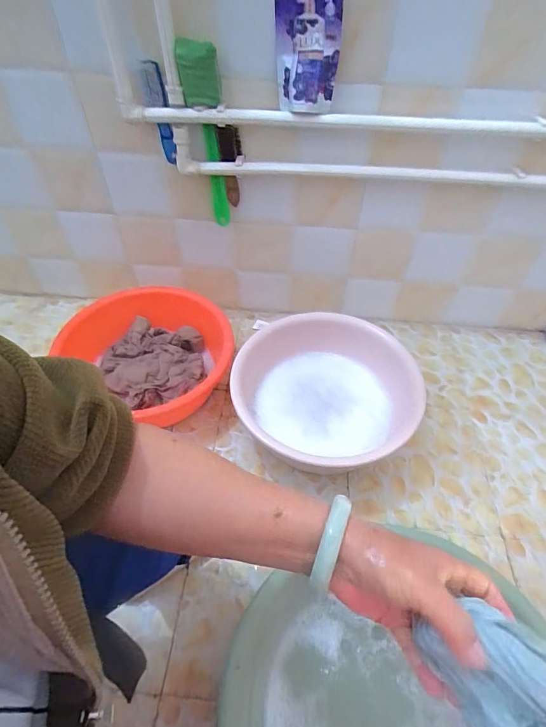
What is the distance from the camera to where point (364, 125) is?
2.585 ft

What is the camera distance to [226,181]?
92.0cm

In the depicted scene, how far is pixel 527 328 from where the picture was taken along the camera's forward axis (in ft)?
3.810

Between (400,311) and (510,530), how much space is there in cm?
61.2

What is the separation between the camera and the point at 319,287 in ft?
3.705

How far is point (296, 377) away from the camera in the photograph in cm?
101.2

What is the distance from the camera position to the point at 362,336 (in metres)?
0.994

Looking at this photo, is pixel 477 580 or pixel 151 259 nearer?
pixel 477 580

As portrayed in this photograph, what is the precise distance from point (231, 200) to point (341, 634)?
906 millimetres

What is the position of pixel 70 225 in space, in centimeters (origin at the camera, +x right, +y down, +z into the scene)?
(-52.1, -35.5, 104.8)

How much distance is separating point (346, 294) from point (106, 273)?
687 millimetres

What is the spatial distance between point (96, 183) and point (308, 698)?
1104mm

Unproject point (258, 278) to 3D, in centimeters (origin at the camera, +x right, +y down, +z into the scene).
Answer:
(-4.0, -23.8, 113.7)

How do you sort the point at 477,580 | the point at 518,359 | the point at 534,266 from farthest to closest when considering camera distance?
the point at 518,359, the point at 534,266, the point at 477,580

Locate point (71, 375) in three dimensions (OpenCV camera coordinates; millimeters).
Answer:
(-153, 9, 309)

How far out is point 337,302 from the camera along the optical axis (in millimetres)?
1165

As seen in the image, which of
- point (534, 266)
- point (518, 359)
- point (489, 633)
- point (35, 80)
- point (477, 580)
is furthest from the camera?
point (518, 359)

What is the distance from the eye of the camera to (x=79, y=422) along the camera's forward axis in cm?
27.5

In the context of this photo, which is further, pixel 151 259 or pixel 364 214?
pixel 151 259

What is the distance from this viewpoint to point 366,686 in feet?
2.002

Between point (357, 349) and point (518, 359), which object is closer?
point (357, 349)

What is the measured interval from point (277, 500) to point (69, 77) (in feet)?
2.987

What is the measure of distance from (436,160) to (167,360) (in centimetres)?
73.4
